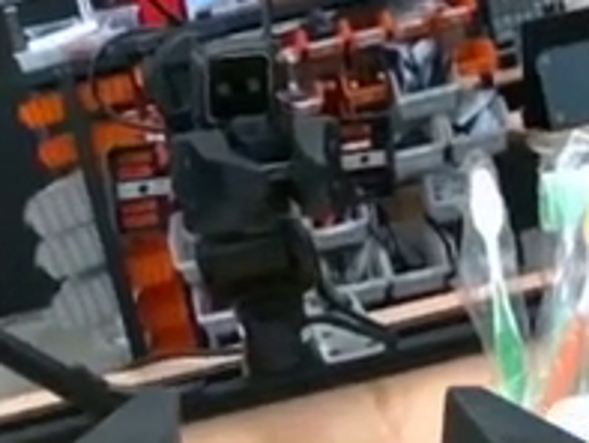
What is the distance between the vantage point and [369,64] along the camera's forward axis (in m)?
2.374

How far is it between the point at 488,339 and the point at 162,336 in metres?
2.316

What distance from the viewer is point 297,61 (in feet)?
7.858

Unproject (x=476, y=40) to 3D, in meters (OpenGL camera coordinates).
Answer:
(0.432, 0.433, -2.392)

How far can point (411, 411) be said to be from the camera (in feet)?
2.262

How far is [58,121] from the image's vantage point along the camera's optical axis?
2737 mm

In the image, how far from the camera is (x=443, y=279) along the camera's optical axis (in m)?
2.375

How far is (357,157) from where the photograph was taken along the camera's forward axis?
643mm

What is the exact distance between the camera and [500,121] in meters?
2.357

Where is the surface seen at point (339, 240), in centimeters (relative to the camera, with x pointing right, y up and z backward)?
(10.2, -4.9, -236.0)

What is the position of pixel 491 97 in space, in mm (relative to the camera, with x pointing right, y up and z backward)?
(464, 294, -2372)

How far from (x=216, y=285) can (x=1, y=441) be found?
21.5 centimetres

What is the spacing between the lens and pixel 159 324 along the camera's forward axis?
2.713m

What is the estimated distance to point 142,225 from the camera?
266.8 centimetres

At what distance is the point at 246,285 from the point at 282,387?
85 mm
